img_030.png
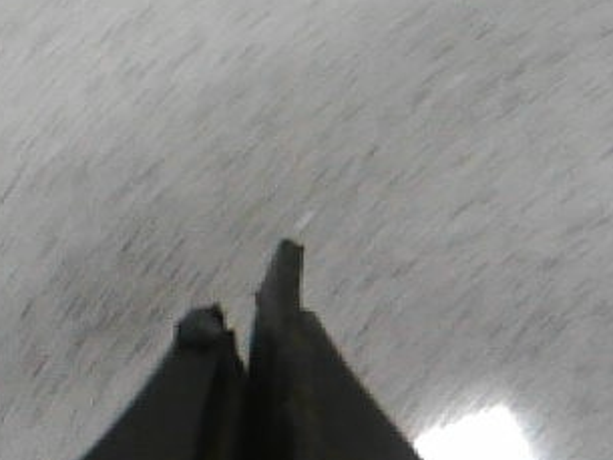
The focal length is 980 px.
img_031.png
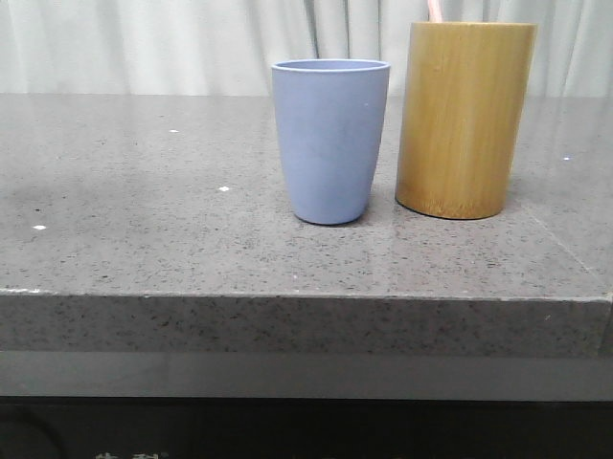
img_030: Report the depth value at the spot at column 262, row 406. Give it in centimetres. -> 11.0
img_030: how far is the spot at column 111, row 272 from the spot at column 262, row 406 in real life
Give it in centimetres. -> 21.9
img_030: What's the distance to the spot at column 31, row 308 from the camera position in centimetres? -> 31.9
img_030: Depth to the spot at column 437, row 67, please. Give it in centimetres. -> 33.4
